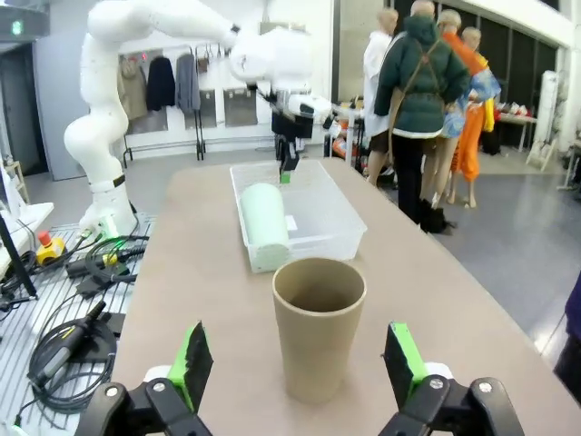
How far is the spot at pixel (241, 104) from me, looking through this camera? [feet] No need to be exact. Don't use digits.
Thirteen feet.
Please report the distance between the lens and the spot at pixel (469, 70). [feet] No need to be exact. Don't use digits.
Five feet.
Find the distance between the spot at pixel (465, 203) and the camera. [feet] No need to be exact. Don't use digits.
Nine feet.
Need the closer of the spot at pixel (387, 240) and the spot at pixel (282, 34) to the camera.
The spot at pixel (282, 34).
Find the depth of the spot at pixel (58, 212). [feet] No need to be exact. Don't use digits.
Nine feet.
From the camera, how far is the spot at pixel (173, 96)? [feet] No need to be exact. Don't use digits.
Eleven feet.
